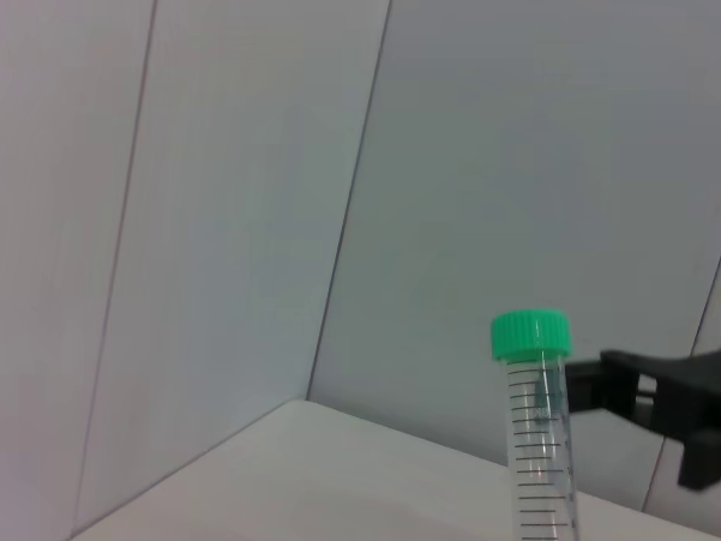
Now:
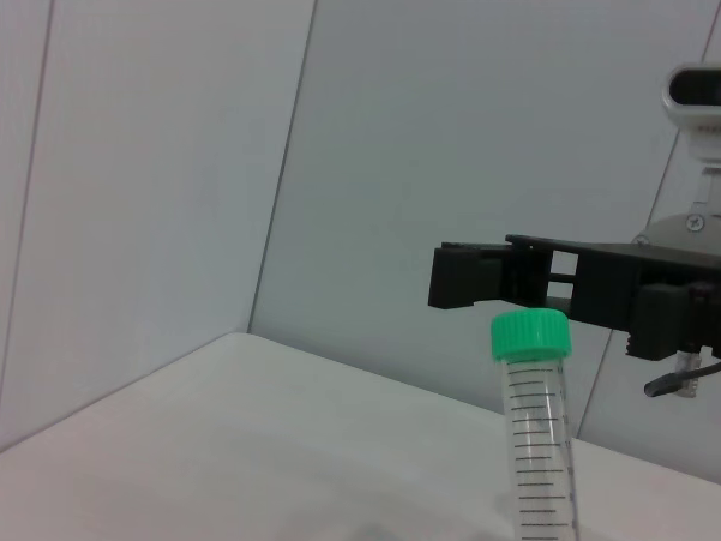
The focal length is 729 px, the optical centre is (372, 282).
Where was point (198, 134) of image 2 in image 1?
[264, 220]
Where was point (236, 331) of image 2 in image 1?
[297, 398]
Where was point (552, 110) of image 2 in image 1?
[606, 185]
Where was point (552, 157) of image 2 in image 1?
[607, 230]
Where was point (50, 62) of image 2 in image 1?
[136, 171]
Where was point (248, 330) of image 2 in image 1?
[307, 397]
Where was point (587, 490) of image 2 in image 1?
out of view
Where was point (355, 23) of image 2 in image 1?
[410, 104]
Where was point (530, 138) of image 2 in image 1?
[585, 212]
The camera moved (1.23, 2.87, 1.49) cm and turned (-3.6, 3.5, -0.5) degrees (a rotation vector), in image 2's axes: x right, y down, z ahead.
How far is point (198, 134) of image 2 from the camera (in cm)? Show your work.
In image 1: (264, 220)
Lens distortion: small
With the camera's turn undone = (264, 220) rotated by (3.6, -3.5, 0.5) degrees = (218, 171)
Shift in y = 171 − 134 = 37 px
Pixels from centre = 171 − 282 = -111 px
Depth = (focal length × move down − pixels from centre × move ahead) / shift = (729 × 2.87 − (-111) × 1.49) / 37 = (2092.23 − (-165.39)) / 37 = 2257.62 / 37 = 61.0 cm
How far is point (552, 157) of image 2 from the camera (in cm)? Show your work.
In image 1: (607, 230)
Lens distortion: small
With the camera's turn undone = (607, 230) rotated by (3.6, -3.5, 0.5) degrees = (561, 187)
Shift in y = 187 − 157 = 30 px
Pixels from centre = 187 − 282 = -95 px
Depth = (focal length × move down − pixels from centre × move ahead) / shift = (729 × 2.87 − (-95) × 1.49) / 30 = (2092.23 − (-141.55)) / 30 = 2233.78 / 30 = 74.5 cm
